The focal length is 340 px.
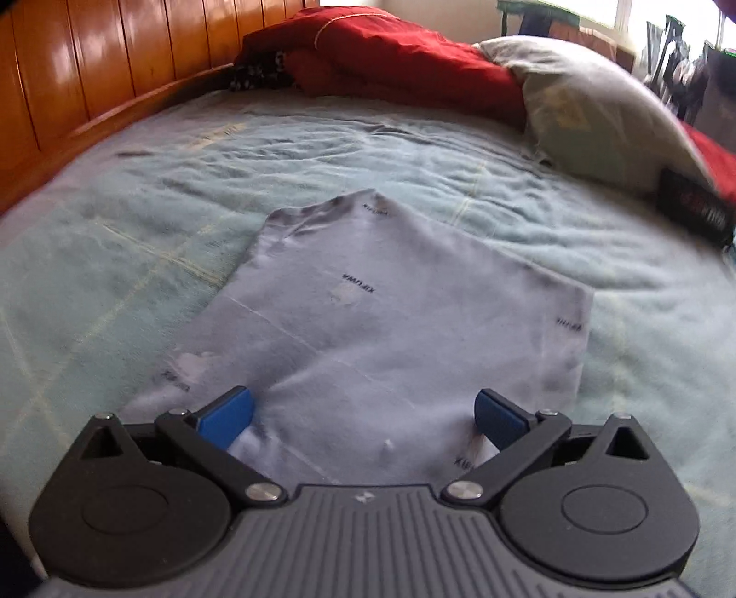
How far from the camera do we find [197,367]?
0.485ft

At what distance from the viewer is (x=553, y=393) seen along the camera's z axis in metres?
0.161

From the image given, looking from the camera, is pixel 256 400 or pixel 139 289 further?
pixel 139 289

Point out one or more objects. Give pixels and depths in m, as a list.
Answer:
- grey garment (368, 331): 0.173 m

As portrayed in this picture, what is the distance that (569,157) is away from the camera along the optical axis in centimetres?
42.4

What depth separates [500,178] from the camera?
0.365 m

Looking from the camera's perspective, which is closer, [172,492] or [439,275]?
[172,492]

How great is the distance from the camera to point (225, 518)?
0.051m

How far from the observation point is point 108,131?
1.554 ft

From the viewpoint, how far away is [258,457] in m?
0.122

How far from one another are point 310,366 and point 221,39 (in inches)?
37.35

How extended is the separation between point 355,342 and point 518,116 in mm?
605

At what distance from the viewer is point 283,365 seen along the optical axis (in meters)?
0.153

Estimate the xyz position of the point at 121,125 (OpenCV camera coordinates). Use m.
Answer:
(-0.500, -0.381, 0.497)

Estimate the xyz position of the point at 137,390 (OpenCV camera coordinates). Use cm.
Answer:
(-12.4, 4.4, 15.5)

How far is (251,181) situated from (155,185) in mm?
122

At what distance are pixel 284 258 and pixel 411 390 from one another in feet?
0.371
